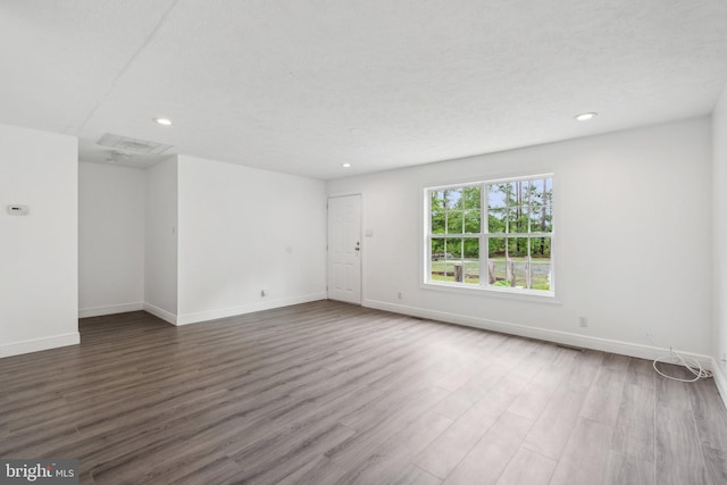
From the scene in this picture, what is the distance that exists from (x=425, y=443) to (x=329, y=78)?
8.52ft

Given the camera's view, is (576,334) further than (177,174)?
No

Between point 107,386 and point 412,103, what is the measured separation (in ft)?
11.8

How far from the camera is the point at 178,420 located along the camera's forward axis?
90.3 inches

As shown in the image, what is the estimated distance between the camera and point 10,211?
3.58 metres

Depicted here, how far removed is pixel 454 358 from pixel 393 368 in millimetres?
732

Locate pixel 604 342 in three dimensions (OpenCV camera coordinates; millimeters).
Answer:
(2730, 1131, 3736)

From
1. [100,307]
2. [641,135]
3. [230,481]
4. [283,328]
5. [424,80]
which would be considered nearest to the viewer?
[230,481]

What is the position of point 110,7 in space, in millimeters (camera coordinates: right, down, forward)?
(-1313, -1221, 1716)

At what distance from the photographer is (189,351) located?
3701 millimetres

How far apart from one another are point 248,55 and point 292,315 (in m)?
4.09

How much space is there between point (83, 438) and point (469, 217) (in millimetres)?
4716

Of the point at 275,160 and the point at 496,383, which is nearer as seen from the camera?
the point at 496,383

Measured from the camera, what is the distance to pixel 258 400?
8.55 feet

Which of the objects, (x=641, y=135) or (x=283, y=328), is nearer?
(x=641, y=135)

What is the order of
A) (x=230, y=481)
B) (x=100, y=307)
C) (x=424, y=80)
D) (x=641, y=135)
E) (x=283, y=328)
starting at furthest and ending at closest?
(x=100, y=307)
(x=283, y=328)
(x=641, y=135)
(x=424, y=80)
(x=230, y=481)

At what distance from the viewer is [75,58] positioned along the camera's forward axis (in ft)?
7.25

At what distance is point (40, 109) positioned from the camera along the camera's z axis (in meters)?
3.11

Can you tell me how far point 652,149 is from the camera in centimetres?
347

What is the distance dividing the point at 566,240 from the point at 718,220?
129 cm

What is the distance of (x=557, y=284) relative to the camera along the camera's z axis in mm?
4070

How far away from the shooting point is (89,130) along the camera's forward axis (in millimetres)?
3684

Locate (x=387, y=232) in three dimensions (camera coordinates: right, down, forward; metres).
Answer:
(0.43, -0.18, 5.86)
